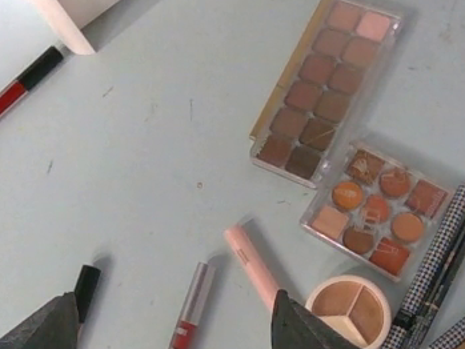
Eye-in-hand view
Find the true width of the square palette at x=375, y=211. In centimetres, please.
My estimate is 7.1 centimetres.
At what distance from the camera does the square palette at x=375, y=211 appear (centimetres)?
I'd say 35.5 centimetres.
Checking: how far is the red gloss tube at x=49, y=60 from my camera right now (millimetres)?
Somewhere near 436 millimetres.
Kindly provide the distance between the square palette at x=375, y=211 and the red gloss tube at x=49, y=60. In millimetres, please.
Around 263 millimetres, point to point.
